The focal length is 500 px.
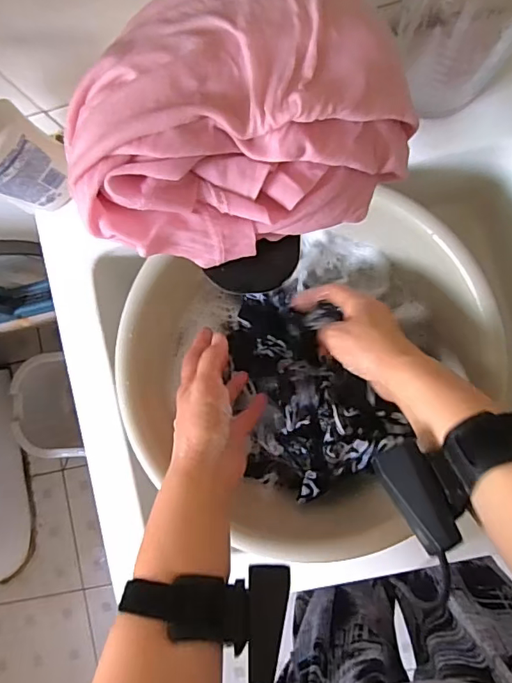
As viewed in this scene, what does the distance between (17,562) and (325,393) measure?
120.2 centimetres

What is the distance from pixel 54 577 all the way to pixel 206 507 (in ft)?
4.239

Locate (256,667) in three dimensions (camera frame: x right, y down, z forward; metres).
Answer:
(0.000, 0.204, 0.318)

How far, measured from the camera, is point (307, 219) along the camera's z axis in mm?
215

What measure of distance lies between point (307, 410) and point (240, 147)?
352 mm

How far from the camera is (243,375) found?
0.501 meters

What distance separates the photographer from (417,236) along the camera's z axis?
435mm

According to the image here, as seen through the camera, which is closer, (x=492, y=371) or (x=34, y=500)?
(x=492, y=371)

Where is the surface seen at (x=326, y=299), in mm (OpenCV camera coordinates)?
(66, -39, 465)

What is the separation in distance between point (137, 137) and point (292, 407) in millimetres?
370

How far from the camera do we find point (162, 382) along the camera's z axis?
493 millimetres

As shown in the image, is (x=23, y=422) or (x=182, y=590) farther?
(x=23, y=422)

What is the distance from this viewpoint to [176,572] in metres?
0.314

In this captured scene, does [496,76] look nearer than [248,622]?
No

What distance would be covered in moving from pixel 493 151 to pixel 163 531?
1.356ft

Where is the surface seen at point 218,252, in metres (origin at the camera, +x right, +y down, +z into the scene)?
(-0.016, -0.039, 0.214)

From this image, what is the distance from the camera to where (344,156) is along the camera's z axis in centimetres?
20.1

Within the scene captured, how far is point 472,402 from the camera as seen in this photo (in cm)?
32.9

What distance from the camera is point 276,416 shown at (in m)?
0.515

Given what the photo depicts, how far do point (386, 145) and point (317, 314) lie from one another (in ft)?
0.833

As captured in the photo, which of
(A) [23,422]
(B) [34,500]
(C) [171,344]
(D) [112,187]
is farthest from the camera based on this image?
(B) [34,500]

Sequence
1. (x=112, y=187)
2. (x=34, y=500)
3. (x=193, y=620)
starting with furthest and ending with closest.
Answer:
(x=34, y=500), (x=193, y=620), (x=112, y=187)

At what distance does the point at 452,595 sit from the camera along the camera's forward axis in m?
0.544
